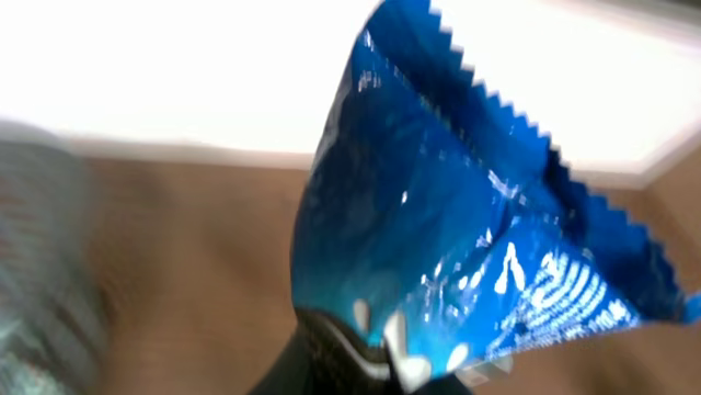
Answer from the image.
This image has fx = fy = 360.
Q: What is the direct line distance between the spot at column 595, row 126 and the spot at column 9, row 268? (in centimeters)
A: About 101.8 centimeters
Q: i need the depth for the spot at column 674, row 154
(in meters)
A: About 0.890 meters
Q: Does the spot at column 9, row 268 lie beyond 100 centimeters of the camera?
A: No
